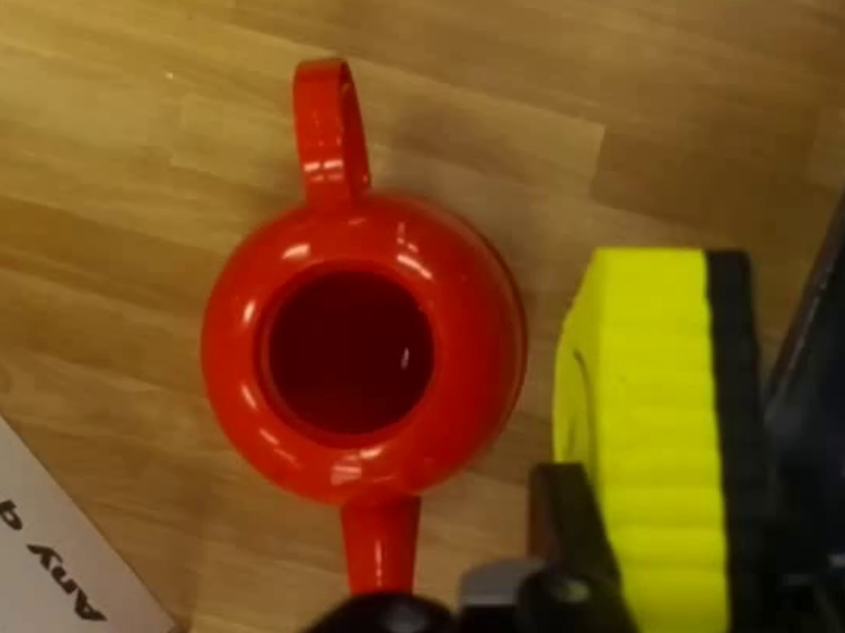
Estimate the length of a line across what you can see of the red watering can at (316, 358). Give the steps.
True size: about 10.0 cm
Endpoints: (226, 431), (476, 231)
Size in the image = sqrt((476 - 226)^2 + (431 - 231)^2) = 320 px
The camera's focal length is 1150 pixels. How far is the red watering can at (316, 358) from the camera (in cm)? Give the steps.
Distance = focal length * true size / size in the image = 1150 * 10.0 / 320 = 35.9 cm
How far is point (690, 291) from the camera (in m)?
0.169
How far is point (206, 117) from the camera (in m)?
0.432
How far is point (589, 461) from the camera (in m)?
0.161
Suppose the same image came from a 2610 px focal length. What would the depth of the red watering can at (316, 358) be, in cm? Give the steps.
Distance = focal length * true size / size in the image = 2610 * 10.0 / 320 = 81.6 cm
